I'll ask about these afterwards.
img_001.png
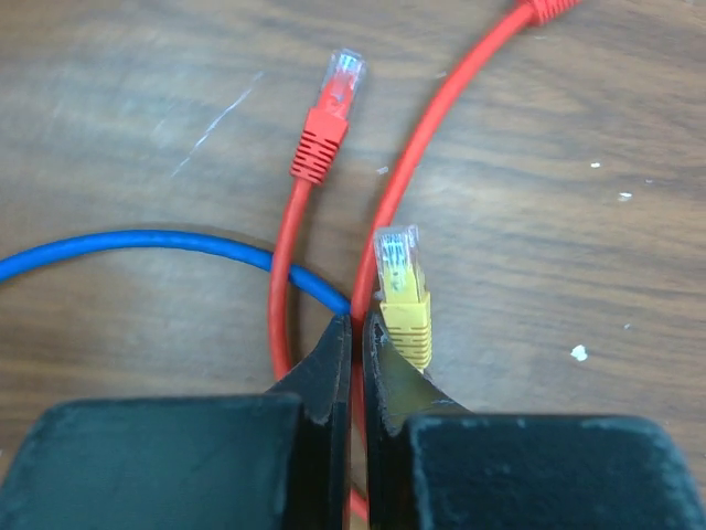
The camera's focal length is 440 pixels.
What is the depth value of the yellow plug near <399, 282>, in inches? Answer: ~5 inches.
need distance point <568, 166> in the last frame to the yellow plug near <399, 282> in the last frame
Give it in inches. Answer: ~3 inches.
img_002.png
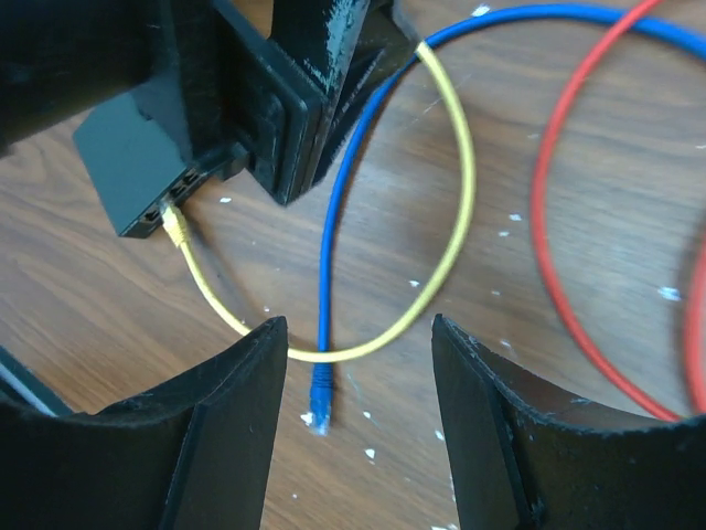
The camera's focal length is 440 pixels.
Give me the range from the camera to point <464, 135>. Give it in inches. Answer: ~10 inches.
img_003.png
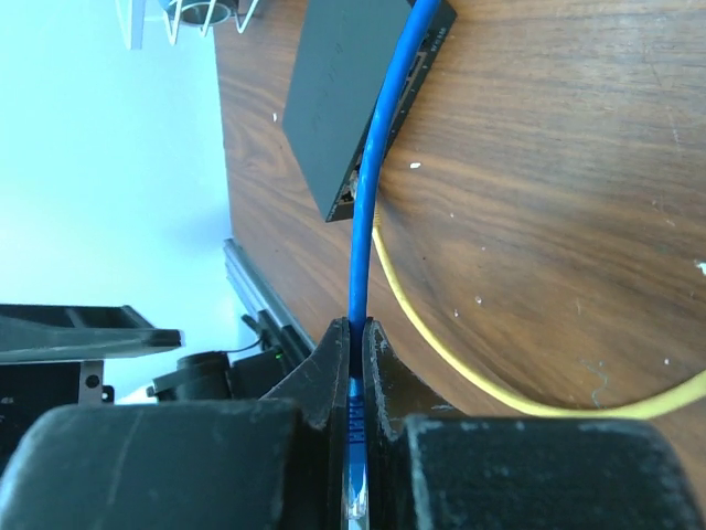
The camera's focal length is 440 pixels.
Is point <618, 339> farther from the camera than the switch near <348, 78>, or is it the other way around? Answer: The switch near <348, 78>.
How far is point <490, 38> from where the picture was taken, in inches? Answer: ~7 inches.
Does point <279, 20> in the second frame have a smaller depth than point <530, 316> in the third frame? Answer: Yes.
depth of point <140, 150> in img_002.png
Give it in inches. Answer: ~12 inches.
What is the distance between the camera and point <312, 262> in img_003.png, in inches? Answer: ~17 inches.
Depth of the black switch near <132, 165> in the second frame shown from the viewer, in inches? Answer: ~12 inches.
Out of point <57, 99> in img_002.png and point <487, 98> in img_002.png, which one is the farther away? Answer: Point <487, 98> in img_002.png.
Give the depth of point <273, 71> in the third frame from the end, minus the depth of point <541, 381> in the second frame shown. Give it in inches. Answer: 2 inches.
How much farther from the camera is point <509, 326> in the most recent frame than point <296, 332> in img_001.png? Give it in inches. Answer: 2 inches.
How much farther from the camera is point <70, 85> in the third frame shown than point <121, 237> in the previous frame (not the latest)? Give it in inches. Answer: 7 inches.
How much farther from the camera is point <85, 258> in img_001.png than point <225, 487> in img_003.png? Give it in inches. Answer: 5 inches.
